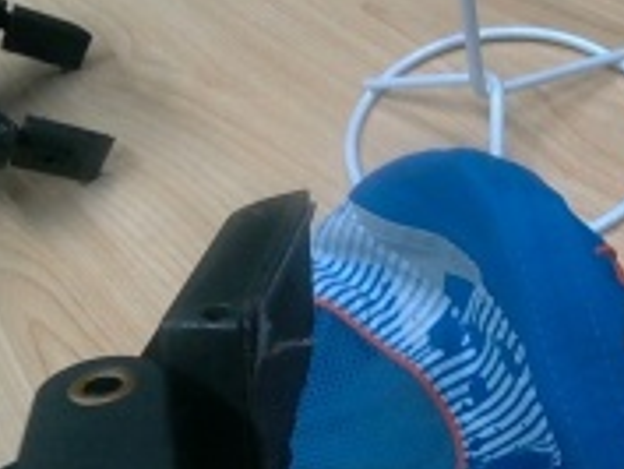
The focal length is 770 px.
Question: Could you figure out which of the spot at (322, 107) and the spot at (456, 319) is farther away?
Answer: The spot at (322, 107).

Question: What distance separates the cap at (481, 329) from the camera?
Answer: 8.4 inches.

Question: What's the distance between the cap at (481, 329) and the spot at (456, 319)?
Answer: 0.5 inches.

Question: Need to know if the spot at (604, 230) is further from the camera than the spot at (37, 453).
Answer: Yes.

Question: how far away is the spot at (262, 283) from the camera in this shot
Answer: 3.2 inches.

